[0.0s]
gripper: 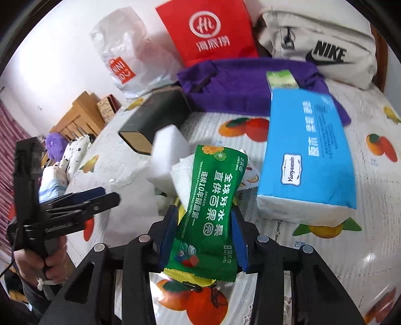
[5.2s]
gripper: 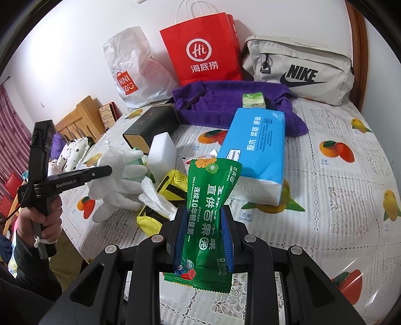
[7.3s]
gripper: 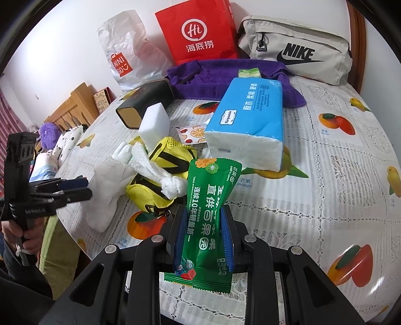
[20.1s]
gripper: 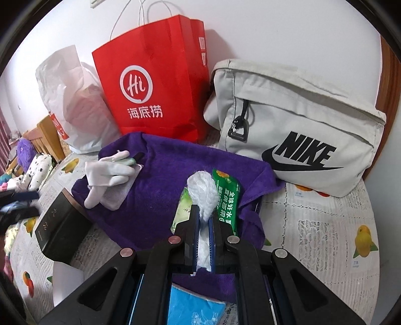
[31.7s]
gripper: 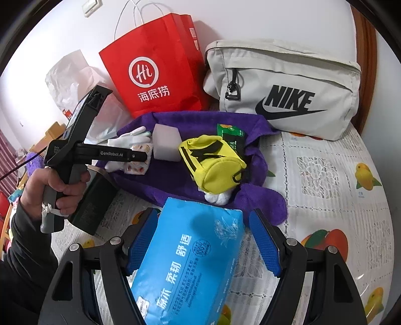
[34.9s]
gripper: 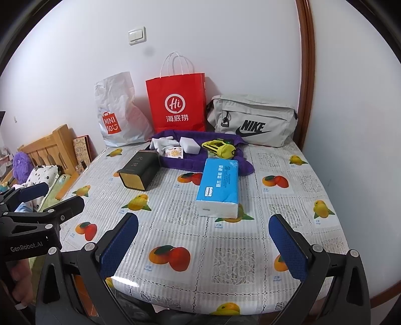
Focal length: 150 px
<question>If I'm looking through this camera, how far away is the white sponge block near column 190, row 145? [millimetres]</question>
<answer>Roughly 522 mm</answer>
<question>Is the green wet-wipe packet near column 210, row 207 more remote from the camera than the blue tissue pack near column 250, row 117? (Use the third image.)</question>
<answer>No</answer>
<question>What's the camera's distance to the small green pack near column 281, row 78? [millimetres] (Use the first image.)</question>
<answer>Roughly 226 mm</answer>
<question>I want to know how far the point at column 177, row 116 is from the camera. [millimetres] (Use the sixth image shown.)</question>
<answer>Roughly 614 mm</answer>
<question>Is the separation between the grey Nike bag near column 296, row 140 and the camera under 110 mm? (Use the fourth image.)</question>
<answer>No</answer>
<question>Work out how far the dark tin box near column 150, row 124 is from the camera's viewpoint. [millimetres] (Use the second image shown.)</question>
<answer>Roughly 297 mm</answer>
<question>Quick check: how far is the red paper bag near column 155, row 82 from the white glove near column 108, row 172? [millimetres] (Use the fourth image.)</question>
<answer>Roughly 187 mm</answer>
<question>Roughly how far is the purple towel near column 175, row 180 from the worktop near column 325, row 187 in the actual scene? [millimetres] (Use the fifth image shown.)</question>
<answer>Roughly 248 mm</answer>
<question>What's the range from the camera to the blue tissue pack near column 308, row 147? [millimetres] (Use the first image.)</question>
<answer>Roughly 106 mm</answer>
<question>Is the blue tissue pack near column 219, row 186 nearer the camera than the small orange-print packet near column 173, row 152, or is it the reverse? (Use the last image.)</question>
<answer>The blue tissue pack</answer>
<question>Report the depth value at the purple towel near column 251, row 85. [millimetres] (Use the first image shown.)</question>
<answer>Roughly 284 mm</answer>
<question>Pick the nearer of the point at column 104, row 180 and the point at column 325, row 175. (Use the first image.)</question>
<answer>The point at column 325, row 175</answer>
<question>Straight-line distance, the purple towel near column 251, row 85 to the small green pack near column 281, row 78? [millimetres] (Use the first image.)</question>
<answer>Roughly 74 mm</answer>
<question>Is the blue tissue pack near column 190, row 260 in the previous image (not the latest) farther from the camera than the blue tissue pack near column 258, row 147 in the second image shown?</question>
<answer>No</answer>
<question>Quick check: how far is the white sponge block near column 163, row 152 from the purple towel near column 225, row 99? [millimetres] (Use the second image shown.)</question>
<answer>Roughly 272 mm</answer>
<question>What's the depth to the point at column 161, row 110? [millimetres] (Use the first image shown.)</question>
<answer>Roughly 223 mm</answer>
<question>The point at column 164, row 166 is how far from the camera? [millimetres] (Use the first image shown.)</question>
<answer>Roughly 160 mm</answer>
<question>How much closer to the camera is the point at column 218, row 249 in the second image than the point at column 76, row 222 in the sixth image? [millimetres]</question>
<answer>206 mm</answer>
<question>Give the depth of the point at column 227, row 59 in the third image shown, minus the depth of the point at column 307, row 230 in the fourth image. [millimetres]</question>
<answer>207 mm</answer>
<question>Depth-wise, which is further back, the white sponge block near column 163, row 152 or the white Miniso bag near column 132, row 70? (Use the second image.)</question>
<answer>The white Miniso bag</answer>
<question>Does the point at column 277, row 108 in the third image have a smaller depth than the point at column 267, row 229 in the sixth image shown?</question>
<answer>Yes</answer>
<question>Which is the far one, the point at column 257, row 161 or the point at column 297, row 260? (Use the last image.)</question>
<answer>The point at column 257, row 161</answer>
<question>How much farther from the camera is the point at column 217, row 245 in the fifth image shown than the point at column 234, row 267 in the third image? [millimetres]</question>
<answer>62 mm</answer>
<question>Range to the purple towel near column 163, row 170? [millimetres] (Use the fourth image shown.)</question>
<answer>Roughly 290 mm</answer>
